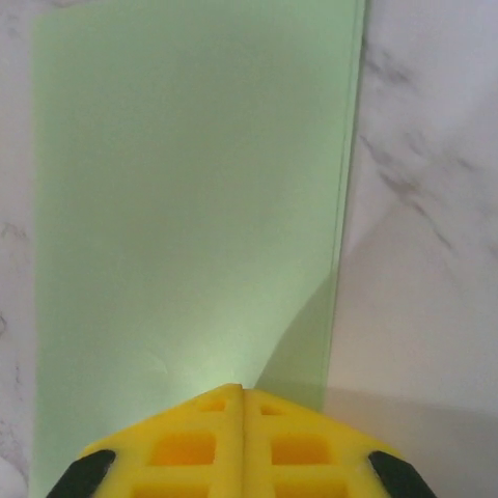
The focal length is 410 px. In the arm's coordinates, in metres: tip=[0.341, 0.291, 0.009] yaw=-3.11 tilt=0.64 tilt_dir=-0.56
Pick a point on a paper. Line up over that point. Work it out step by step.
Paper: pixel (186, 208)
Spot straight below the gripper: (248, 407)
Error right in the image ≈ -0.018 m
Error up in the image ≈ 0.047 m
Image right, in the arm's axes = (cos(yaw), sin(yaw)) = (cos(-3.11), sin(-3.11)) = (-1.000, -0.032)
Image up, in the arm's axes = (-sin(yaw), cos(yaw)) = (0.032, -1.000)
Move = error right * image right + error up * image up = -0.018 * (-1.000, -0.032) + 0.047 * (0.032, -1.000) = (0.020, -0.046) m
Goal = tip + move = (0.341, 0.291) + (0.020, -0.046) = (0.361, 0.245) m
Distance to move = sqrt(0.020^2 + (-0.046)^2) = 0.050 m
Already lined up (within 0.02 m)? 0.050 >= 0.02, so no
